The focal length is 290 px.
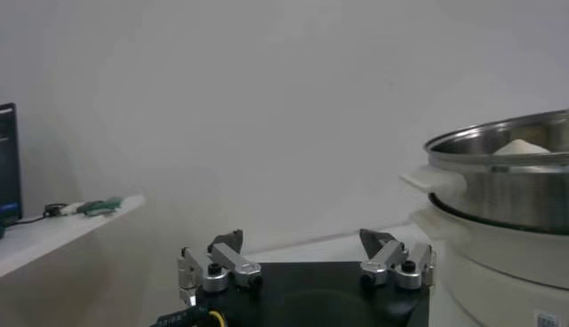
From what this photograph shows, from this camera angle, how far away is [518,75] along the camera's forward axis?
629 millimetres

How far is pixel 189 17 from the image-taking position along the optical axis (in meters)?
0.658

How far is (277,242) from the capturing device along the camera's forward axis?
2.416 feet

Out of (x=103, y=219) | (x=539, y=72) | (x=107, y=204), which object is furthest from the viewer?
(x=539, y=72)

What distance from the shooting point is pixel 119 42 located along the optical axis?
679mm

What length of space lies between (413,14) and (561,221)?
52.9 centimetres

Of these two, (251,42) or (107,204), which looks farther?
(251,42)

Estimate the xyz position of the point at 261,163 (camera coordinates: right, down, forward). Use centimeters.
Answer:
(-5.4, -1.3, 70.3)

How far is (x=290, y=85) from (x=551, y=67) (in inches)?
22.04

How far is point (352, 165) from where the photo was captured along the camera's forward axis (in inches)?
27.16

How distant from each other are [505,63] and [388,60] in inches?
9.77

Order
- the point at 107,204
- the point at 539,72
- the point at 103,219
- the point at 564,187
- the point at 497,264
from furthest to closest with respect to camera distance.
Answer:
the point at 539,72 > the point at 107,204 > the point at 103,219 > the point at 497,264 > the point at 564,187

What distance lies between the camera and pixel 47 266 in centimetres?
79.9

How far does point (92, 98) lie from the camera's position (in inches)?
27.85

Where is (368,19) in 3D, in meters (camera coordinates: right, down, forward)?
(0.182, -0.322, 0.633)

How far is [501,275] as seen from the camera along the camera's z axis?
1.028ft

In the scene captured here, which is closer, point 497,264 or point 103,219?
point 497,264

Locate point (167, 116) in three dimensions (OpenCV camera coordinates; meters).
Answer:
(-0.280, -0.123, 0.700)

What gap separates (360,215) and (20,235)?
65.8 centimetres

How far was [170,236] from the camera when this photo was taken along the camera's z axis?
0.756 m

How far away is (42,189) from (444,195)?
0.926 metres

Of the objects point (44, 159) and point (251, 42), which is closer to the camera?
point (251, 42)

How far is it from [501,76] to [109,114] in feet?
2.972
